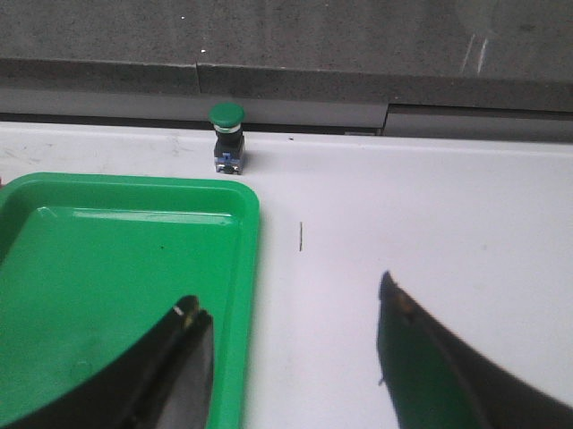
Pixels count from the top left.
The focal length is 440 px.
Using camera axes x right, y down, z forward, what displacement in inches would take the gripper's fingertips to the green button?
(-2.5, -4.9, 13.8)
